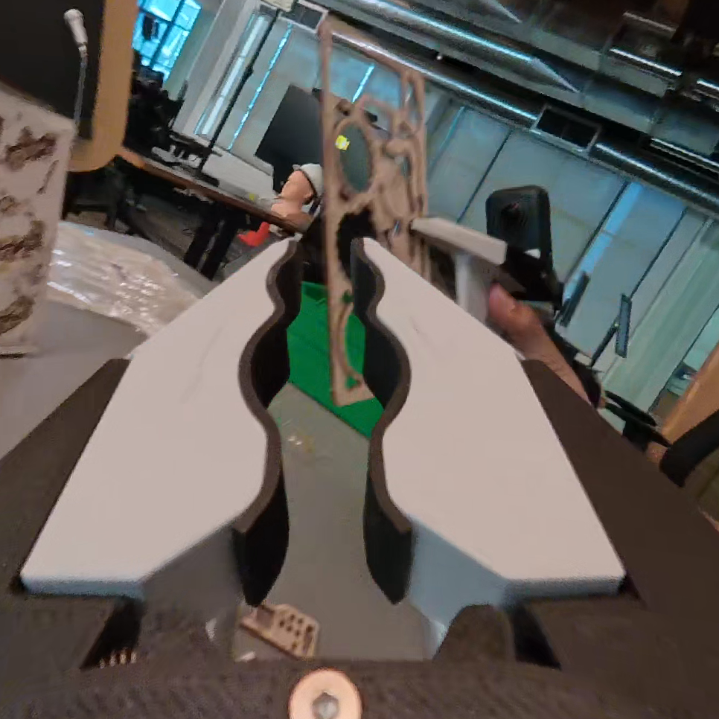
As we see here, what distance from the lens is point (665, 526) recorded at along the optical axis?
0.242ft

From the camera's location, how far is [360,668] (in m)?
0.056

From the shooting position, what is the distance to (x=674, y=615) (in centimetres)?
6.6

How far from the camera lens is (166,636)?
0.061 m

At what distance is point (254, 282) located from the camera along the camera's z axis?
112mm

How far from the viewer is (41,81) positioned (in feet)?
1.258

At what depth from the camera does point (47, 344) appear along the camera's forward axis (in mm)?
436
